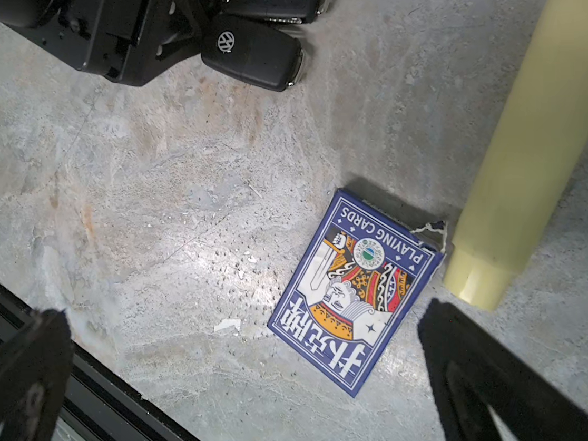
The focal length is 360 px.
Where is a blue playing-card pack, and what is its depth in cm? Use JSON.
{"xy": [367, 266], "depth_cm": 19.0}
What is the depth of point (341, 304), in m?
0.19
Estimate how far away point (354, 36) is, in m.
0.22
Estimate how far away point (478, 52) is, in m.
0.19
